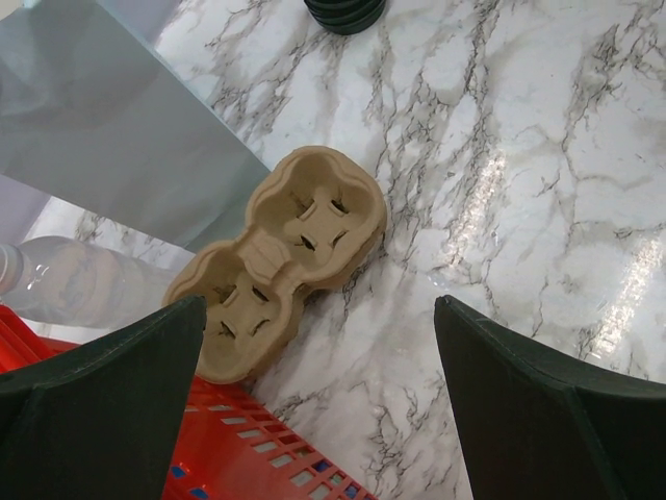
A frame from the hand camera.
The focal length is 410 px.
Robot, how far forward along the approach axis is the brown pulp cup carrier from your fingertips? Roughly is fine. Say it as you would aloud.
seven inches
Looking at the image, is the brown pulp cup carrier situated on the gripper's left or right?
left
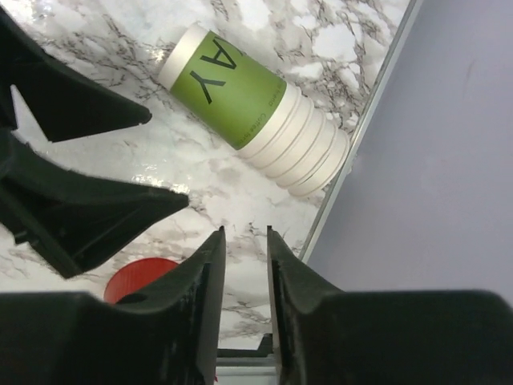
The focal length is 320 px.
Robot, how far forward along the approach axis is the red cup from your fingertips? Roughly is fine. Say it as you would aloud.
three inches
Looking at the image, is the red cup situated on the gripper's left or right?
left
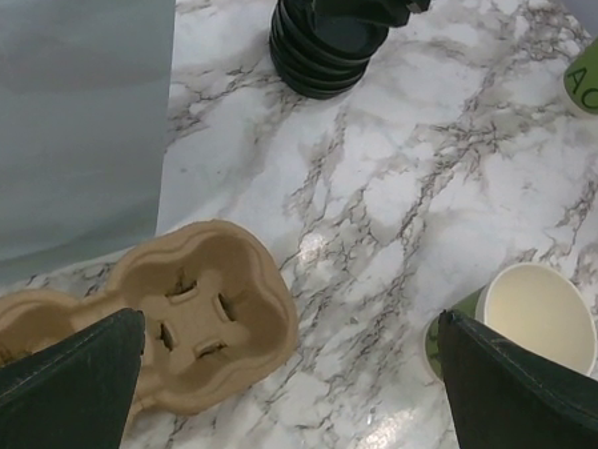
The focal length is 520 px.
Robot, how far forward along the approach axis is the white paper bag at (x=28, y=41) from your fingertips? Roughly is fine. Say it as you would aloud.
three inches
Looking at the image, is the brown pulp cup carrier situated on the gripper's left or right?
left
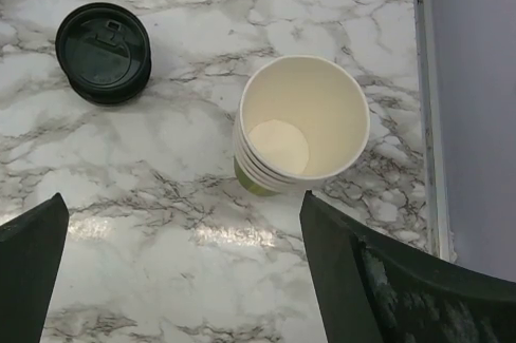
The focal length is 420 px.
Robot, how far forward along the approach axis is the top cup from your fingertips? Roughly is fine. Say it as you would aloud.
seven inches
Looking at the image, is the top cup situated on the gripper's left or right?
right
